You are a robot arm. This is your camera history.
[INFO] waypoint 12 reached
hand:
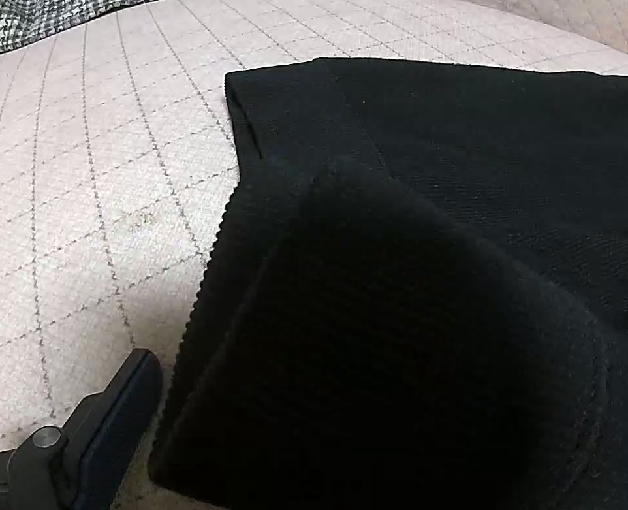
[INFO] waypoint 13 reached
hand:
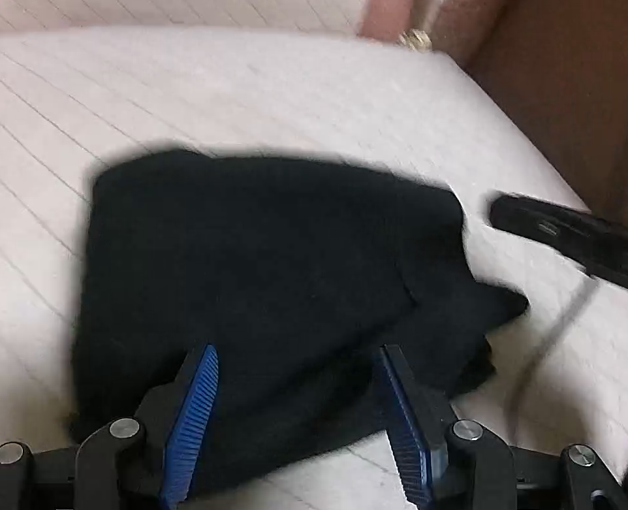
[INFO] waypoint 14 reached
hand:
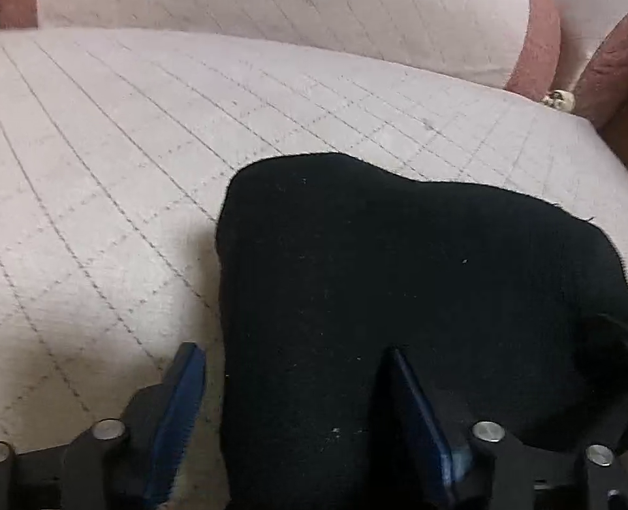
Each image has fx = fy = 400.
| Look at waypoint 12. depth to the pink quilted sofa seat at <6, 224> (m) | 0.152 |
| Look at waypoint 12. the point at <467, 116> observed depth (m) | 0.196 |
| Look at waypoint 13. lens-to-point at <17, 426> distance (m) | 0.141 |
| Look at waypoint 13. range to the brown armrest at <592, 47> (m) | 0.435 |
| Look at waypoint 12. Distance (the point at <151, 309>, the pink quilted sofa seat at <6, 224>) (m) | 0.103 |
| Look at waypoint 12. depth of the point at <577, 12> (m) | 0.356 |
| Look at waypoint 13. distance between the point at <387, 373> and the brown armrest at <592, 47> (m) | 0.623 |
